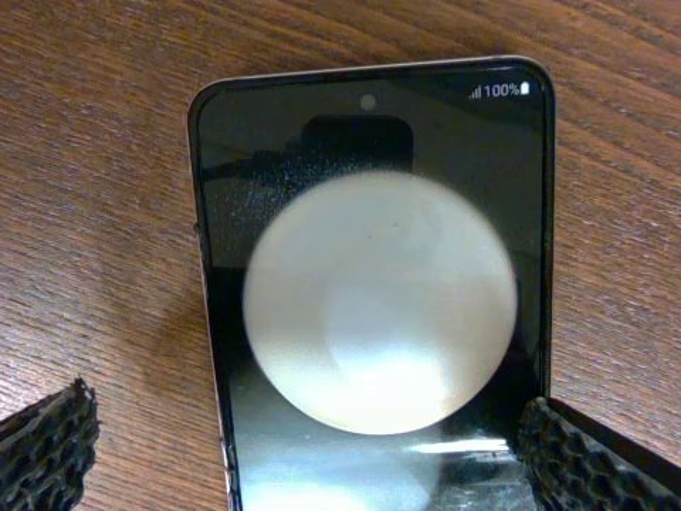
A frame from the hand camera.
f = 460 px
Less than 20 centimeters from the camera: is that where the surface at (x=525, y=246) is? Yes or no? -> Yes
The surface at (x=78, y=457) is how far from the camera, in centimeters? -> Approx. 8.6 centimeters
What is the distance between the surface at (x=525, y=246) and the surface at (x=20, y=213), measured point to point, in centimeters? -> Approx. 11.2 centimeters
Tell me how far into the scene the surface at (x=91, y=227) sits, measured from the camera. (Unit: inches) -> Approx. 4.0 inches
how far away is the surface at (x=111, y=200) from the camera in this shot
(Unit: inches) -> Approx. 4.0 inches
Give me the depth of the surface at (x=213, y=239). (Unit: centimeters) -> Approx. 9.7 centimeters
